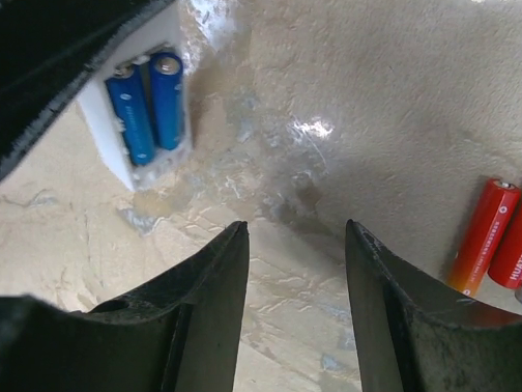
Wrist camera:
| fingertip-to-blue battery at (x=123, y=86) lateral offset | 5 cm to the left. |
